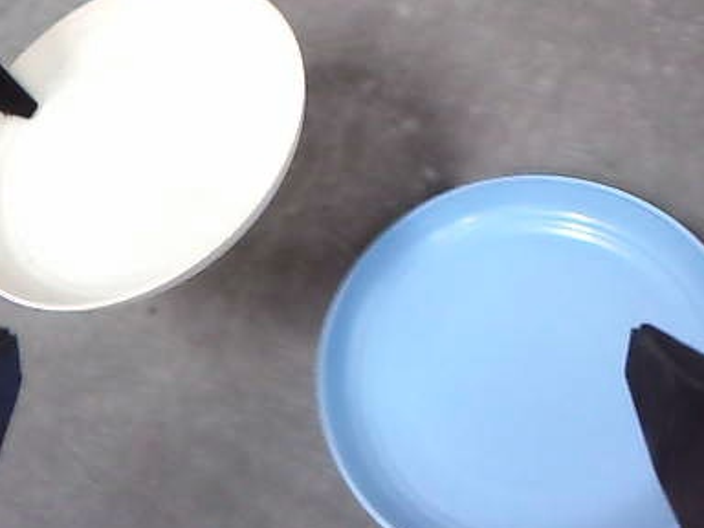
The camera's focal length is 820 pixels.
gripper tip distance to the blue plate at [477, 409]	0.300 meters
sideways move to the white plate at [154, 149]	left: 0.089 meters
forward gripper travel left to the white plate at [154, 149]	0.305 meters
